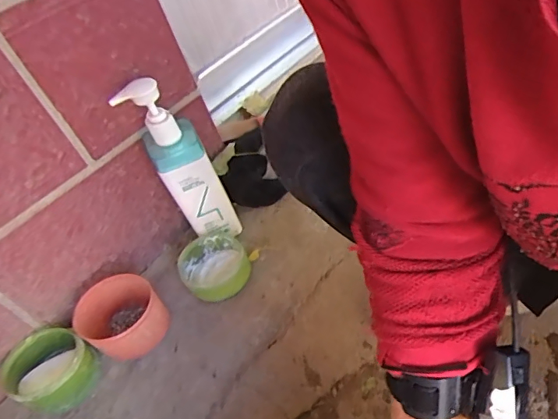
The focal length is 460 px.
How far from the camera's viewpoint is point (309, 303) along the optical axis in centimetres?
70.1

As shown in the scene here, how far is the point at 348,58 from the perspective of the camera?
0.233m

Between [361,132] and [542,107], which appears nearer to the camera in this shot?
[542,107]

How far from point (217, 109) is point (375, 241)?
2.464ft

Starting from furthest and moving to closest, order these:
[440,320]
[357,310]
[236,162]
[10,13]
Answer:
[236,162]
[357,310]
[10,13]
[440,320]

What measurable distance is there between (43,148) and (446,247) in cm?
55.0

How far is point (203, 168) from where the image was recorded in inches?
28.27

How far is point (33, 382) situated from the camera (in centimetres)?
67.4

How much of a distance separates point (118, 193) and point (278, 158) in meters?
0.449

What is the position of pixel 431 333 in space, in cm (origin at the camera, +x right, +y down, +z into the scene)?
(10.5, 8.5, 29.8)

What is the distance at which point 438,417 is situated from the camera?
306 mm

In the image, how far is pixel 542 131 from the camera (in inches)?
6.29

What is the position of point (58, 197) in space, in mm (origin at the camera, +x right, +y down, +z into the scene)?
(-282, -12, 693)

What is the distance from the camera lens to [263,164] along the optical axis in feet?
2.891

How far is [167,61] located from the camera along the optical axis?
74.2cm

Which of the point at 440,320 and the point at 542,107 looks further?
the point at 440,320

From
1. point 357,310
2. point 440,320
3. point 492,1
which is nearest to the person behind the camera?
point 492,1

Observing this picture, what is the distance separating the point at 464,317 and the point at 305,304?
41.6 cm

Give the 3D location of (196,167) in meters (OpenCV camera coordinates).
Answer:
(-0.109, -0.057, 0.707)

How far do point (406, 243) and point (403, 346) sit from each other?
7.3cm

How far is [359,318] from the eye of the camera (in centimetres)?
67.2

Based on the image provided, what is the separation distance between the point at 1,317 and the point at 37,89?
304 mm
